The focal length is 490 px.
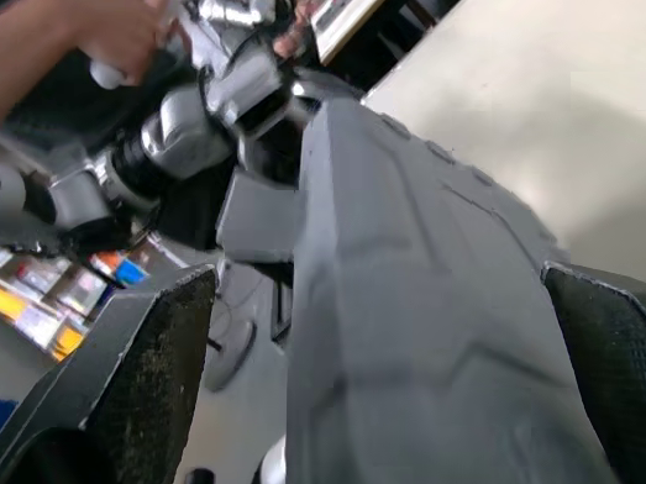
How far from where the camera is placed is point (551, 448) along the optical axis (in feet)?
0.229

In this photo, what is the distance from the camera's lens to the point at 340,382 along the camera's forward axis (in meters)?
0.073

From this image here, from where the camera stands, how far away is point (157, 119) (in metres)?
0.383

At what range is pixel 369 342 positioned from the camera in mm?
76

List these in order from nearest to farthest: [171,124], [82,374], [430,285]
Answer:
1. [82,374]
2. [430,285]
3. [171,124]

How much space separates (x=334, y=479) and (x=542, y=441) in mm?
32

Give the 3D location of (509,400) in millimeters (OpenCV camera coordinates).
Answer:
(29, 25, 75)

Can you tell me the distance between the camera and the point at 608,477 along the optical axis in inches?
2.77

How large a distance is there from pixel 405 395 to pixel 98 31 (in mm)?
482

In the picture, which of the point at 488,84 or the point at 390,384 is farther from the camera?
the point at 488,84

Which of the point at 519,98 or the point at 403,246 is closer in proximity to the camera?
the point at 403,246

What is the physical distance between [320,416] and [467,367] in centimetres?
2.5

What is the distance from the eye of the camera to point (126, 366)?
0.063 m

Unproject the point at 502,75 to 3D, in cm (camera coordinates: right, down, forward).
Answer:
(15.2, -14.1, 40.7)

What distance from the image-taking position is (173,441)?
0.075 metres

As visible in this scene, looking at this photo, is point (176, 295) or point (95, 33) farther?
point (95, 33)

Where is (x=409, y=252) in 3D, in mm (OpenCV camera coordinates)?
(17, 2, 95)

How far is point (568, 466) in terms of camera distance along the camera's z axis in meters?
0.068

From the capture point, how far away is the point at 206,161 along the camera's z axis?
1.259 ft

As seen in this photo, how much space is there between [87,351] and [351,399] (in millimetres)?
37

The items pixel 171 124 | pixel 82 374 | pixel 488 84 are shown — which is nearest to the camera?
pixel 82 374

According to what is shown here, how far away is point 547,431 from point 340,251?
0.152ft
